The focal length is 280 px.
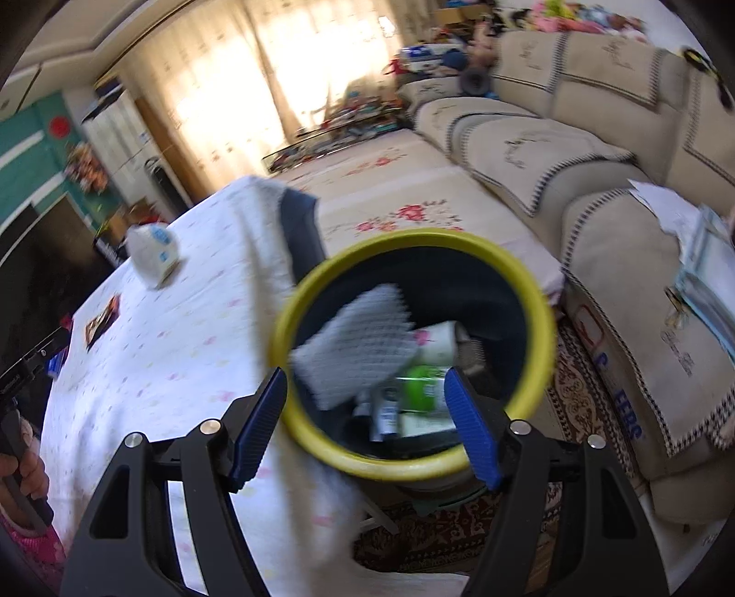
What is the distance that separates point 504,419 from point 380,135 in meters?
2.43

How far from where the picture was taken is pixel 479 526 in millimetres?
514

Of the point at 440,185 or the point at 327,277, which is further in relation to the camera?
the point at 440,185

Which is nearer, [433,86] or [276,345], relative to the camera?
[276,345]

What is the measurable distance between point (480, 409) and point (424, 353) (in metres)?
0.23

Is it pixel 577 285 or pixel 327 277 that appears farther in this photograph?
pixel 577 285

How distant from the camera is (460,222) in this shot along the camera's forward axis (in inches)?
39.77

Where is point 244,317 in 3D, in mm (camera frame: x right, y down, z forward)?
(-94, 13, 207)

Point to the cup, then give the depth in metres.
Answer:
(154,255), 0.271 metres

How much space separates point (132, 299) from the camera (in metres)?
0.32

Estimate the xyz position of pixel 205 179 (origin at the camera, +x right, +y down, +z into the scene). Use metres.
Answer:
(-1.662, -1.266, 2.402)

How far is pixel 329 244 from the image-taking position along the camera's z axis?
1.18 meters

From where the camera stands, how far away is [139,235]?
261mm

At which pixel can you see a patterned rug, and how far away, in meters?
(593, 381), 0.638 meters

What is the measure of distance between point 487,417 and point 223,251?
30.3 cm

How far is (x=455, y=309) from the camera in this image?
305mm

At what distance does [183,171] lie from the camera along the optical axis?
214.0cm

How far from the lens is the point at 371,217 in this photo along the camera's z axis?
1224 millimetres

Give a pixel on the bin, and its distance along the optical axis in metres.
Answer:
(414, 237), 0.277 metres

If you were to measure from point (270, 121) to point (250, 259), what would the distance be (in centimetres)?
267.7
